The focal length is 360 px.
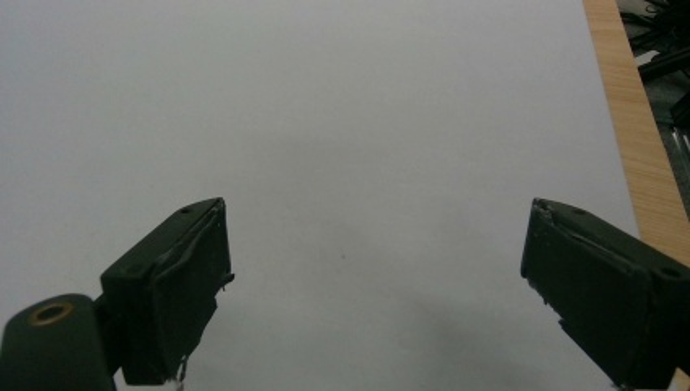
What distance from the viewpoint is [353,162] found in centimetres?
16.9

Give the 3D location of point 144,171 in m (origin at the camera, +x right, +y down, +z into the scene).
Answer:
(-0.093, -0.011, 0.164)

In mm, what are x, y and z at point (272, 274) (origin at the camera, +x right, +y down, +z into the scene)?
(-28, 31, 138)

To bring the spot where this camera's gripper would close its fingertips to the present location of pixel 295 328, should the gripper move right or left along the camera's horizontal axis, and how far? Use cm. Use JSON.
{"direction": "left", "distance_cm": 2.7}

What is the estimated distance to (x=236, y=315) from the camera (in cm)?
13.0

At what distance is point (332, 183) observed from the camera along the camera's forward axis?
16.2cm

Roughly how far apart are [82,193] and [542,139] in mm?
220

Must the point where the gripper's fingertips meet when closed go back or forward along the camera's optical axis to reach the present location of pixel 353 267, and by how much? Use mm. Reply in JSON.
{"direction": "forward", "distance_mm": 28}

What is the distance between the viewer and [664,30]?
48.60 inches

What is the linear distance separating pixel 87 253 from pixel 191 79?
108mm

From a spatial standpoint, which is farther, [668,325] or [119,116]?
[119,116]

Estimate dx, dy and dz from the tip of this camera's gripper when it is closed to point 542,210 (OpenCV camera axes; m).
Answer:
(0.040, -0.003, -0.025)

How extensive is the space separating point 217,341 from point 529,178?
0.150 meters

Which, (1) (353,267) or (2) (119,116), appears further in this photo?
(2) (119,116)

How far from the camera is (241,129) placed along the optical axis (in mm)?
179

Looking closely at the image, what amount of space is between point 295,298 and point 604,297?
0.317ft

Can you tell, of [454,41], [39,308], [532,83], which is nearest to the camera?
[39,308]

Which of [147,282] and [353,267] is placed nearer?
[147,282]

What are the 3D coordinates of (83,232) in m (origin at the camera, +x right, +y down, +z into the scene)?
(-0.108, 0.015, 0.146)

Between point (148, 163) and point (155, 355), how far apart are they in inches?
4.95

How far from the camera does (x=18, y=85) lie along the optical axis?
194 mm

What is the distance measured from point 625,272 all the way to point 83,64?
0.265 meters

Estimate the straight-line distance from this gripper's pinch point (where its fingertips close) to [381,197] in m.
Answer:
0.047

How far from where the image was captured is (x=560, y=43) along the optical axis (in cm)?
22.2

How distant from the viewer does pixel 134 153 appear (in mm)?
169

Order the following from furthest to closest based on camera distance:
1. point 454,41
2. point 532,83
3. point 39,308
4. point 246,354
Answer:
1. point 454,41
2. point 532,83
3. point 246,354
4. point 39,308

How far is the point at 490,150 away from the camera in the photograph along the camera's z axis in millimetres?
173
